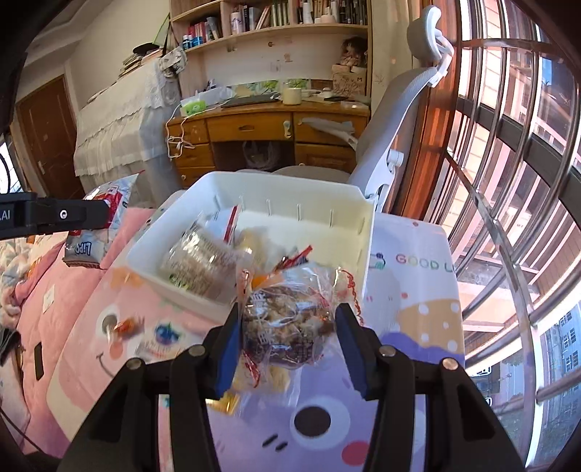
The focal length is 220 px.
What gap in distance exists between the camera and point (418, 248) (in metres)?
0.349

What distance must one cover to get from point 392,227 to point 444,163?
0.432 m

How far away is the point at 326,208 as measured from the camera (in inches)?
14.71

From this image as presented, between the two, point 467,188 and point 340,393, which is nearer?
point 340,393

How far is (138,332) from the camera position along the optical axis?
27.1cm

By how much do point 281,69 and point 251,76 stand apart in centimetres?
22.7

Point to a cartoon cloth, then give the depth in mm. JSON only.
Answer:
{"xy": [417, 290], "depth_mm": 294}

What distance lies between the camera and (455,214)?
559 millimetres

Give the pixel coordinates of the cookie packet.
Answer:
[109,203]

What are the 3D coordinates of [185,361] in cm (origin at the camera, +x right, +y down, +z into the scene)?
(-3.8, 4.0, 6.7)

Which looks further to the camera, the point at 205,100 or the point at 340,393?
the point at 205,100

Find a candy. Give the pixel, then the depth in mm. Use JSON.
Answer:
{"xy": [126, 325], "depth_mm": 260}

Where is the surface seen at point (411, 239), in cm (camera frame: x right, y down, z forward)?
(22.1, -2.0, 36.5)

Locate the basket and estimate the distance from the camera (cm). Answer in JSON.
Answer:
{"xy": [290, 203], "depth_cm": 39.3}

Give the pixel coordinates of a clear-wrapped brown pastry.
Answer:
(286, 326)

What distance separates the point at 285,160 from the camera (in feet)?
4.842

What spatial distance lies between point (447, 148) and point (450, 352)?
622 millimetres

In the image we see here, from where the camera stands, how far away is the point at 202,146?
44.24 inches

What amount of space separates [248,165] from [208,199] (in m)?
1.197

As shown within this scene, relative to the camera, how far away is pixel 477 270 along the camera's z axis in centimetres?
99.5

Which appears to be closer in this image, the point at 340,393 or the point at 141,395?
the point at 141,395

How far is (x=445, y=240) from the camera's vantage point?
0.359 m
